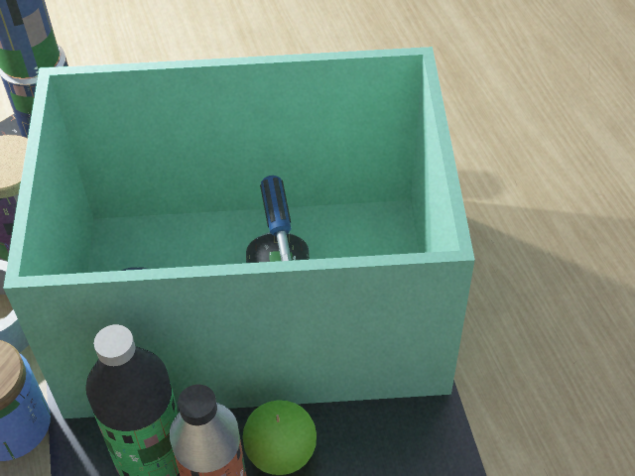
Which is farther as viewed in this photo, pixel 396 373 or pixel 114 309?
pixel 396 373

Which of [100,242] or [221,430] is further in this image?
[100,242]

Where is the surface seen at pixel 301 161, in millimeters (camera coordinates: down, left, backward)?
(-83, 18, -1072)

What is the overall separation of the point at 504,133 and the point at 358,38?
9.69 inches

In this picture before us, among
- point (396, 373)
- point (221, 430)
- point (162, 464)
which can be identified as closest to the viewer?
point (221, 430)

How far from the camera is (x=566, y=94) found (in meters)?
1.243

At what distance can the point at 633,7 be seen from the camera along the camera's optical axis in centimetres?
134.4

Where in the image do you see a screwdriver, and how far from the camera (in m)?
(277, 212), 1.005 m

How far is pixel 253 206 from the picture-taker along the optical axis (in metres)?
1.126

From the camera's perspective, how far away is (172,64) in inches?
37.82

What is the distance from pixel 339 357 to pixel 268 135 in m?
0.259

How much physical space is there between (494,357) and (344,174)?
0.839ft

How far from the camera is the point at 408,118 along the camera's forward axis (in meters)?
1.031

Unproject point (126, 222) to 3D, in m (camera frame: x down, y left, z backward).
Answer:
(-0.017, 0.214, -1.121)

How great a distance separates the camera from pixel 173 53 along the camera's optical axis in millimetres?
1304

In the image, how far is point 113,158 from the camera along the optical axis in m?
1.050

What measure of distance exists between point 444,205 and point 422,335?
118 millimetres

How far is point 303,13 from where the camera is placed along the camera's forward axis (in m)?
1.348
